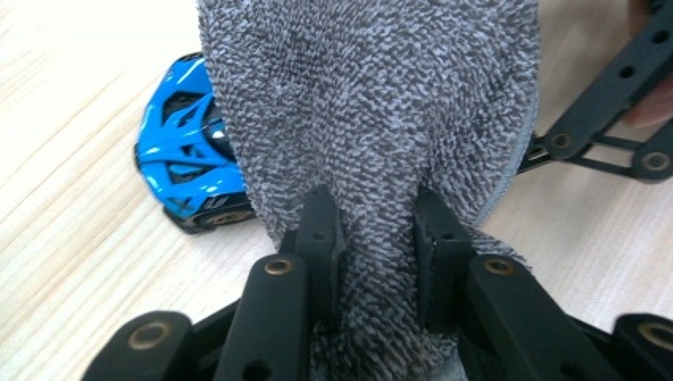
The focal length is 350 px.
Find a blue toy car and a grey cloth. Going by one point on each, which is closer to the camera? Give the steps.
Blue toy car: pixel (186, 161), depth ≈ 12.7 cm
Grey cloth: pixel (375, 91), depth ≈ 8.6 cm
Depths: 8.6 < 12.7
Closer to the camera: grey cloth
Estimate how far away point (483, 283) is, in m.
0.063
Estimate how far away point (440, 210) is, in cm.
7.9
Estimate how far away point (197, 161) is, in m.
0.127
